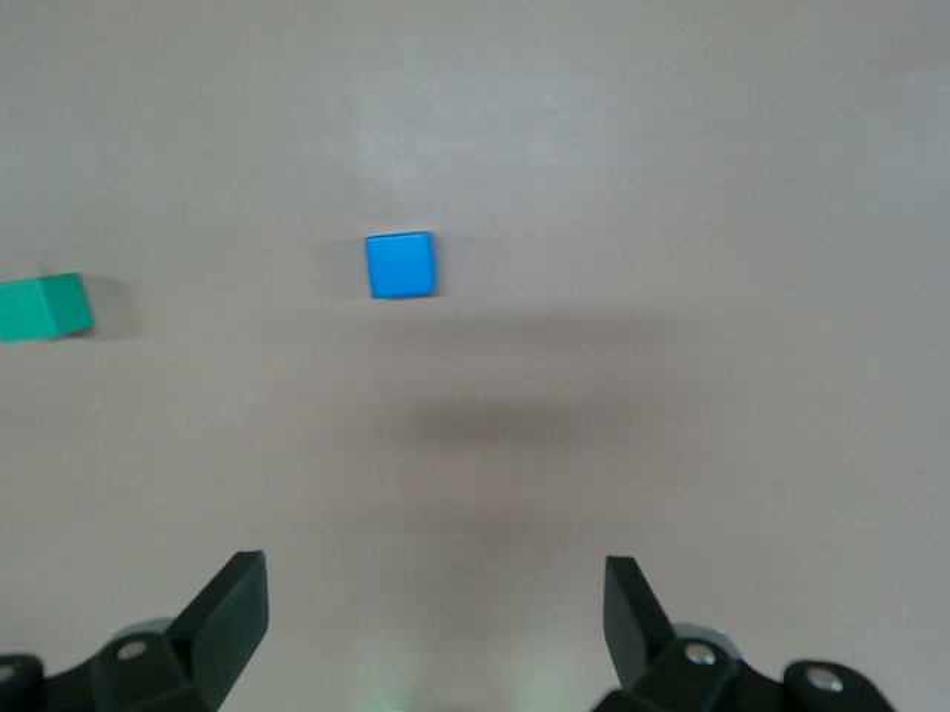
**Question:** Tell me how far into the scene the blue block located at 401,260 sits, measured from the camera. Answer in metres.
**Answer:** ~0.463 metres

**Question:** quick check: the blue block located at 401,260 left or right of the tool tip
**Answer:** Left

